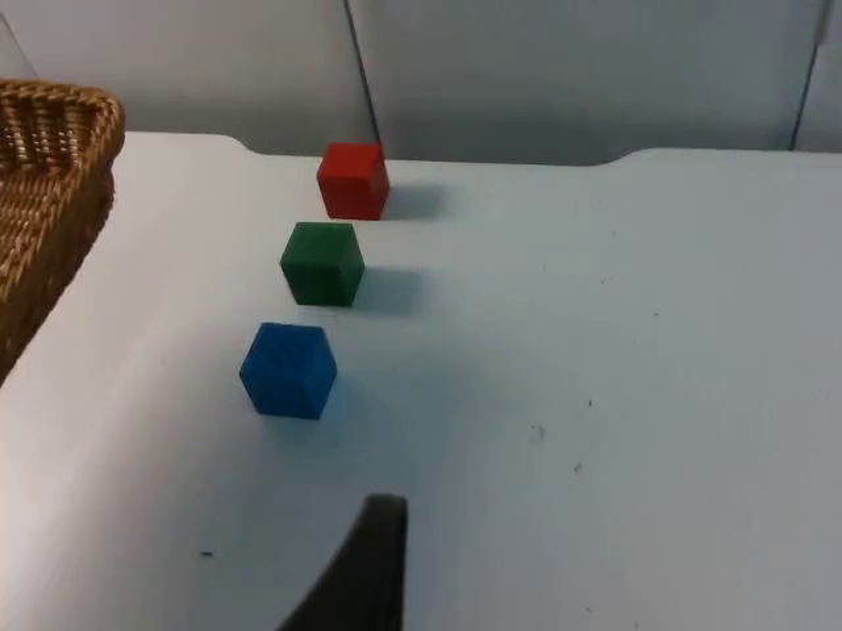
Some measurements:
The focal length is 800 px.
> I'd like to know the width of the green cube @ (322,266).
7.1 cm
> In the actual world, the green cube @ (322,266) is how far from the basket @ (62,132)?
21.1 cm
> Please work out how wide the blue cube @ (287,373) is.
7.2 cm
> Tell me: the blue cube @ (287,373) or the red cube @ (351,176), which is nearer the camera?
the blue cube
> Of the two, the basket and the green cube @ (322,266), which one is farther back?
the green cube
